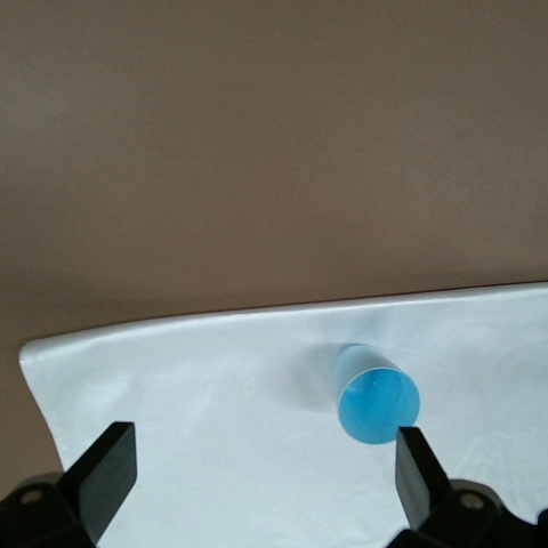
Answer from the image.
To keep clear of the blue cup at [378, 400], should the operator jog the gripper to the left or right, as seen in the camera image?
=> left
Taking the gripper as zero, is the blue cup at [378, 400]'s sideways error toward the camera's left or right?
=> right
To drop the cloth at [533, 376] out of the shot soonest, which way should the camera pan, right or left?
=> left
